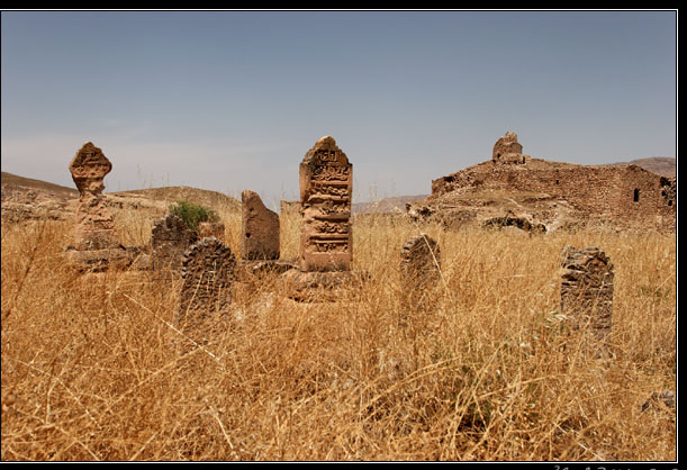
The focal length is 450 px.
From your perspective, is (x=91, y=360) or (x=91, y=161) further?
(x=91, y=161)

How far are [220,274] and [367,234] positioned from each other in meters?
4.75

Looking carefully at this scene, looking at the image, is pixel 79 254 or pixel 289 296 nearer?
pixel 289 296

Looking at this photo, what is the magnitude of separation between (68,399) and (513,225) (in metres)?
13.1

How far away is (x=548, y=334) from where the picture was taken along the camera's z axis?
2.91 meters

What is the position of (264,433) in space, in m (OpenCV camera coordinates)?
(-0.37, 0.93, 2.12)

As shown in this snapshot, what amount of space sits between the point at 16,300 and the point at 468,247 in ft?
15.9

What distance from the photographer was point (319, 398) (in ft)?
8.45

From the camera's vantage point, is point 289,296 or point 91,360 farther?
point 289,296

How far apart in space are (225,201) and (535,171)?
1547 centimetres

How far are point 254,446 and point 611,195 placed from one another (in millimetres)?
22947

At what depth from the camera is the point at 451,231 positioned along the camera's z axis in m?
11.3

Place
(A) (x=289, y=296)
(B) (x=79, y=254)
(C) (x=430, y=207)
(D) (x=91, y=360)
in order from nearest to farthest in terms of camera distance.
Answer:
(D) (x=91, y=360) → (A) (x=289, y=296) → (B) (x=79, y=254) → (C) (x=430, y=207)

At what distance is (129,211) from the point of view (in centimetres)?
1160

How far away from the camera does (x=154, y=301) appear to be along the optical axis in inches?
137

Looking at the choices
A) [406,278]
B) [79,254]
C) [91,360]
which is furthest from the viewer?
[79,254]

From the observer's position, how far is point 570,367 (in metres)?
2.51

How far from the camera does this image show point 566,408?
2.58 m

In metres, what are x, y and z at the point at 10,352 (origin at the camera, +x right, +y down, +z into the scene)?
(-1.73, 0.61, 2.34)

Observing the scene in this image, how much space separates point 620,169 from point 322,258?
20.4 meters

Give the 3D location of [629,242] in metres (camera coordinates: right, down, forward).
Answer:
(6.44, 0.17, 10.30)

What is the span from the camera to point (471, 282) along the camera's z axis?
3777mm

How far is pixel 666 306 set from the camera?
18.4 feet
